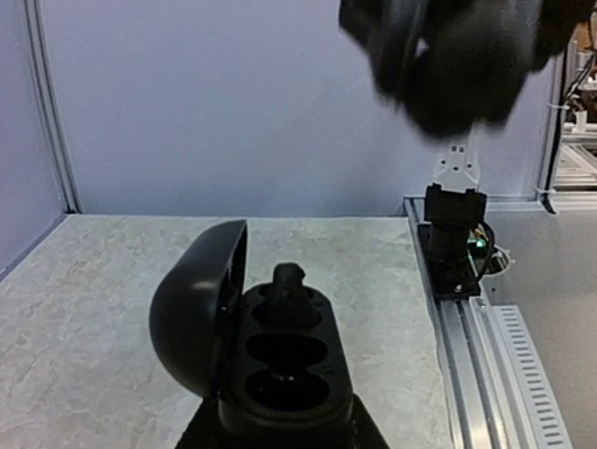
What's the z-distance of point (362, 30) from the camera? 112 millimeters
distance from camera to point (390, 332)? 551 millimeters
the depth at point (343, 334)? 557 millimeters
